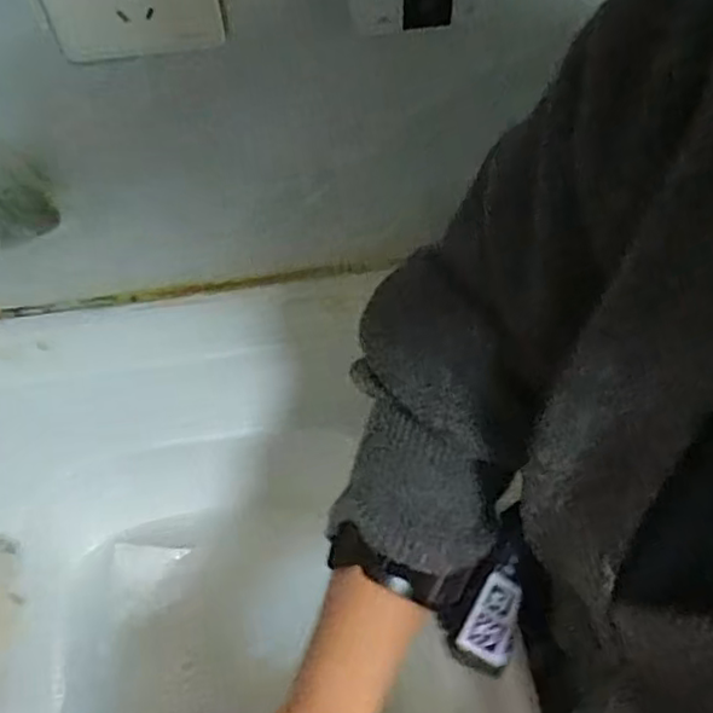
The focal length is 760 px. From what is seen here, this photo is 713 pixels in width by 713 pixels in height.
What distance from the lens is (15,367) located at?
63.5 centimetres

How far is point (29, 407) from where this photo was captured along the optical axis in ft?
2.05

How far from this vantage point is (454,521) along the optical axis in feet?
1.18

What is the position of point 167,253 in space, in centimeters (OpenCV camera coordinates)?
(-15.0, -8.2, 61.2)

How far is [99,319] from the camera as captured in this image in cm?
64.6

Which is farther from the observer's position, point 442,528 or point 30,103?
point 30,103

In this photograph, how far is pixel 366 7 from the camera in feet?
1.39

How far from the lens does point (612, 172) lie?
25.3 cm

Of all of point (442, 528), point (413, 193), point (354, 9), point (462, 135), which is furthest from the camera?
point (413, 193)

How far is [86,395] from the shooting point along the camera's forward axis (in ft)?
2.07

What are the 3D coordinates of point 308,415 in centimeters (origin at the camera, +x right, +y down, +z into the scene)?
(-3.8, 4.8, 62.3)

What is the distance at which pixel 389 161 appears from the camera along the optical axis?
561mm

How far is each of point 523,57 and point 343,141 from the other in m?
0.14

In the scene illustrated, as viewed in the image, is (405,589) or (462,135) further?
(462,135)

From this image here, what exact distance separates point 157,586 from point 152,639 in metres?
0.04

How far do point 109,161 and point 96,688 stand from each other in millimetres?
384

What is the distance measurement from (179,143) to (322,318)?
0.652 ft

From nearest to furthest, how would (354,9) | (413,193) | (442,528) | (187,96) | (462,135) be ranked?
(442,528)
(354,9)
(187,96)
(462,135)
(413,193)

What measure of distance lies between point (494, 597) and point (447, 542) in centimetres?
4.1

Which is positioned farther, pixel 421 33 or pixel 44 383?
pixel 44 383

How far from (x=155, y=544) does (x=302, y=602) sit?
145 millimetres

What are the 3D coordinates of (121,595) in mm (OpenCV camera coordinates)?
(-187, 191, 620)

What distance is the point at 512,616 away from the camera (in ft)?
1.21
